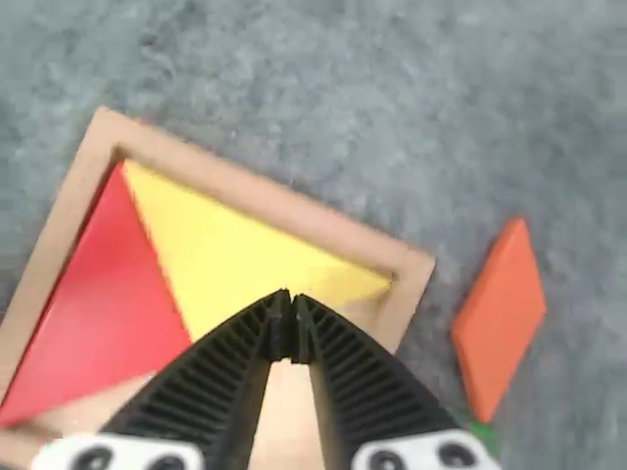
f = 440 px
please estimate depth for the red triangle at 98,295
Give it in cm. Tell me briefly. 15.1 cm from the camera.
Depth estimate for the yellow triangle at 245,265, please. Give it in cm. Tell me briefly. Depth: 15.3 cm.
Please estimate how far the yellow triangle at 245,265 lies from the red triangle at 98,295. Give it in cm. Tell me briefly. My estimate is 5.0 cm.
